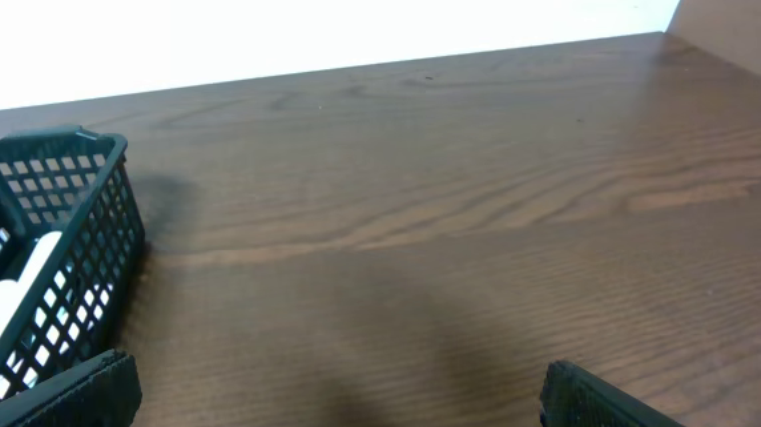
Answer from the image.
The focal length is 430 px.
Input: How far would my fingertips travel in a straight line to get to the black basket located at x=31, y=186?
[A] 349 millimeters
[B] 495 millimeters
[C] 246 millimeters
[D] 174 millimeters
Output: A
